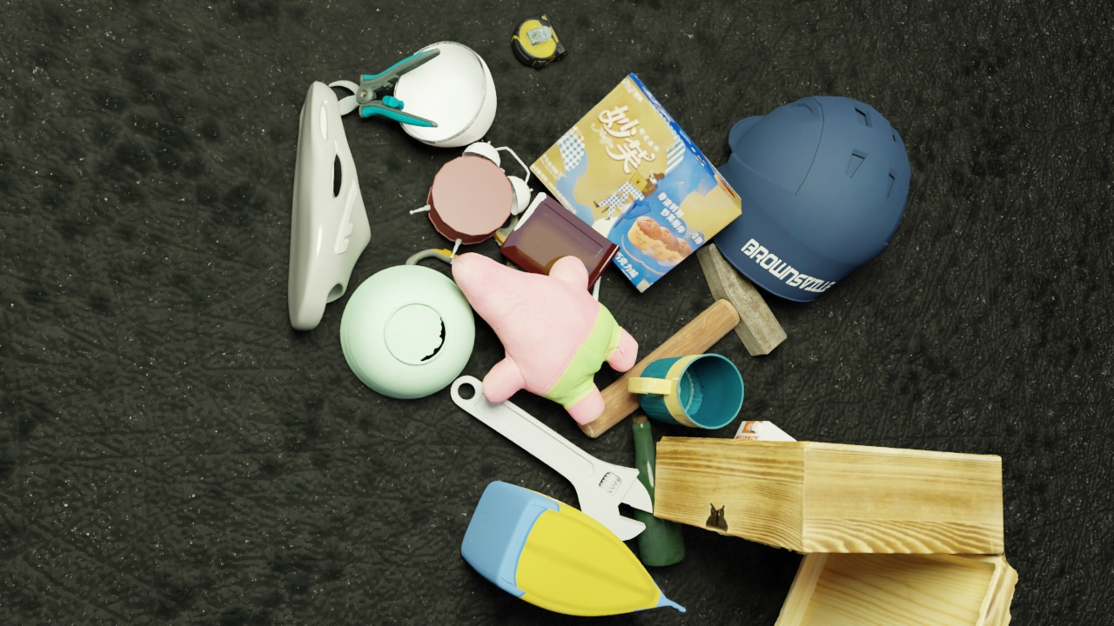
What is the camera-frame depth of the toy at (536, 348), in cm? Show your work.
Opposite edges: (457, 257), (595, 419)
Physical size across the view ~ 23.5 cm
Size in pixels = sqrt((595 - 457)**2 + (419 - 257)**2) = 213 px
Focal length ~ 800 px
Depth = focal length * physical size / size in pixels = 800 * 23.5 / 213 = 88.3 cm
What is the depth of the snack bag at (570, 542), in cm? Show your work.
Opposite edges: (472, 514), (684, 611)
Physical size across the view ~ 25.1 cm
Size in pixels = sqrt((684 - 472)**2 + (611 - 514)**2) = 233 px
Depth = focal length * physical size / size in pixels = 800 * 25.1 / 233 = 86.2 cm
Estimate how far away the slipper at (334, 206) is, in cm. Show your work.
Opposite edges: (325, 83), (311, 330)
Physical size across the view ~ 26.4 cm
Size in pixels = sqrt((325 - 311)**2 + (330 - 83)**2) = 247 px
Depth = focal length * physical size / size in pixels = 800 * 26.4 / 247 = 85.5 cm
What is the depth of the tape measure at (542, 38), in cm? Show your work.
Opposite edges: (522, 20), (547, 65)
Physical size across the view ~ 6.4 cm
Size in pixels = sqrt((547 - 522)**2 + (65 - 20)**2) = 51 px
Depth = focal length * physical size / size in pixels = 800 * 6.4 / 51 = 100.4 cm
